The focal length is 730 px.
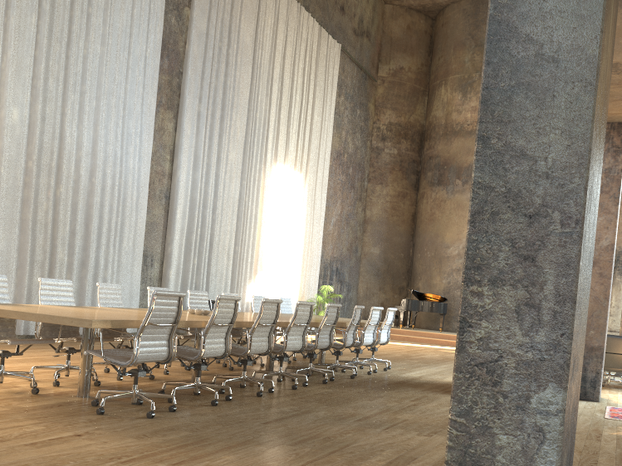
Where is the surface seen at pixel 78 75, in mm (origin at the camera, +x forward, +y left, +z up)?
(12415, 3751, 2514)

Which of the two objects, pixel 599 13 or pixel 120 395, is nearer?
pixel 599 13

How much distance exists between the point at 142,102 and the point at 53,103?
7.48ft

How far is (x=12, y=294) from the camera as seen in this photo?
11.3m

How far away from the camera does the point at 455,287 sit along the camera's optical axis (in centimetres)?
2408

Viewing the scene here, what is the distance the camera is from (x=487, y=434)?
278cm

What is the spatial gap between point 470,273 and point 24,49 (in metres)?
10.2

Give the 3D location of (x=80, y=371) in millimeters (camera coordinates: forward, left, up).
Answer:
(6514, 2044, -1234)

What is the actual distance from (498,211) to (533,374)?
2.15 feet

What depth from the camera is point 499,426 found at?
277 centimetres

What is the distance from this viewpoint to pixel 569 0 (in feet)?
9.41

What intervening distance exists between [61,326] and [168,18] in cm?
932

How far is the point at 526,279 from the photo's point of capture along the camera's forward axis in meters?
2.80

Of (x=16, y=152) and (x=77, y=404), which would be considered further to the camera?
(x=16, y=152)

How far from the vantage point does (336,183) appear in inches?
918

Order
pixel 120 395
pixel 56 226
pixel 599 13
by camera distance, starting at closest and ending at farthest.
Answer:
pixel 599 13
pixel 120 395
pixel 56 226

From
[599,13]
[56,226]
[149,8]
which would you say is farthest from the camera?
[149,8]

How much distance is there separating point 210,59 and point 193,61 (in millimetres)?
623

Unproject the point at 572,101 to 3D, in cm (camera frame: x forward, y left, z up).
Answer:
(282, -100, 50)

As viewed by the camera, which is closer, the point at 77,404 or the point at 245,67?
the point at 77,404

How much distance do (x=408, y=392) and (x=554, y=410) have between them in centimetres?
635

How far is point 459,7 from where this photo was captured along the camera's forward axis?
25.5 metres

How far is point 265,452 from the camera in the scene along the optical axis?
15.9ft
